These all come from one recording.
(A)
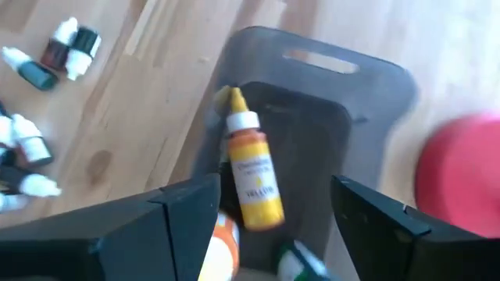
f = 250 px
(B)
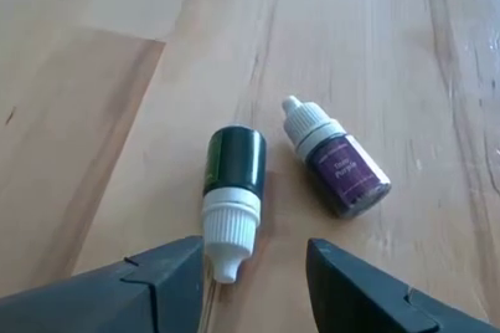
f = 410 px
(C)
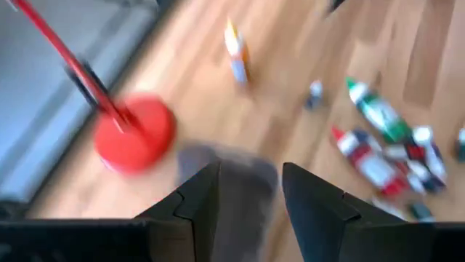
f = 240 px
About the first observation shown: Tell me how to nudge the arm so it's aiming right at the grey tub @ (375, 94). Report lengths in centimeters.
11.4 right; 0.9 up

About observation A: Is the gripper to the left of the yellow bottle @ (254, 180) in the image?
nope

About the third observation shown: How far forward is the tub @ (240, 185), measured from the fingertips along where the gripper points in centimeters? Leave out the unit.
21.8

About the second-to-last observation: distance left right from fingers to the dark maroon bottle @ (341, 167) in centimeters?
2.8 right

